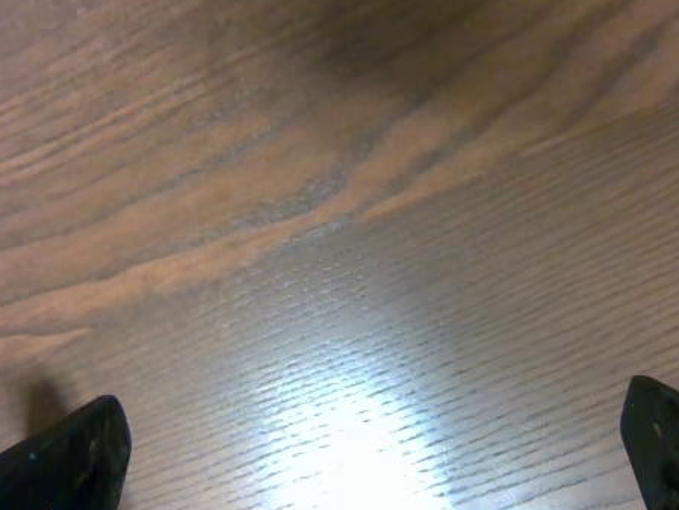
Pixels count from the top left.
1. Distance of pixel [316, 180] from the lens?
Maybe 217 millimetres.
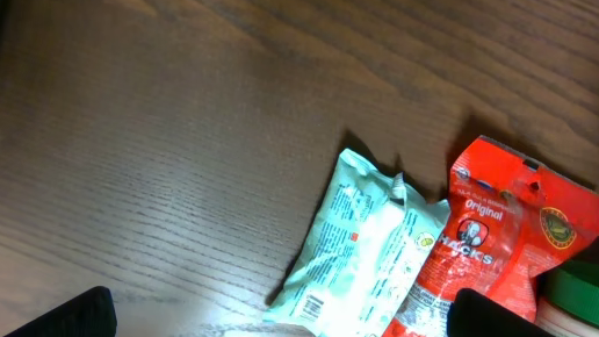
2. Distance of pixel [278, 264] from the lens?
Maybe 266 millimetres.
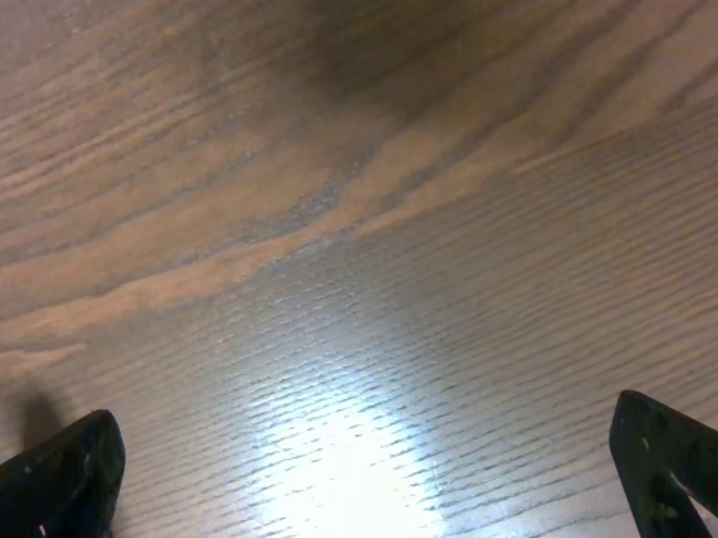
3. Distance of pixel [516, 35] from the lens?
Maybe 204 millimetres.
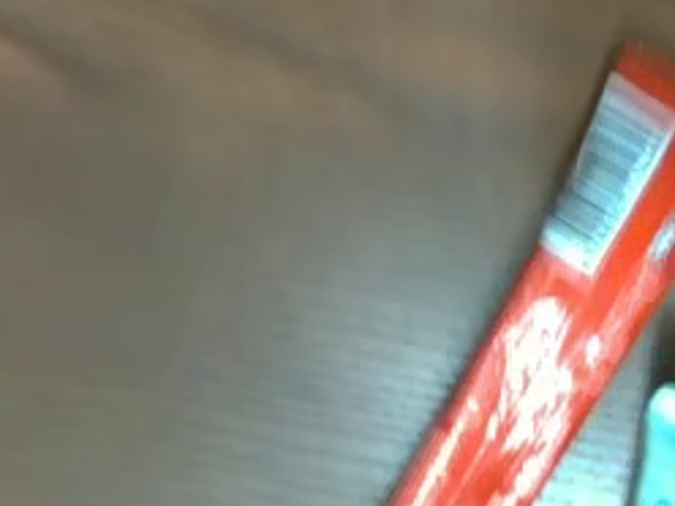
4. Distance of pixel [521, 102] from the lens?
Maybe 179 millimetres.
